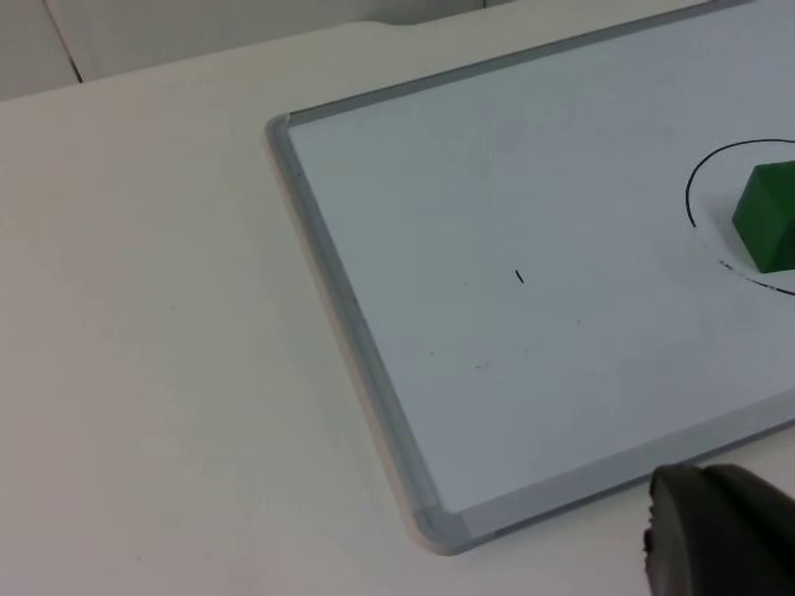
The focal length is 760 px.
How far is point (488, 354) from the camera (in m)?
0.472
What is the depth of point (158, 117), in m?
0.655
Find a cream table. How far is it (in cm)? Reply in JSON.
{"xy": [149, 348], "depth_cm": 49.4}
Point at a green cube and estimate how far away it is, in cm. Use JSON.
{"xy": [770, 216], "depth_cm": 48.0}
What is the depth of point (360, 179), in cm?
58.6
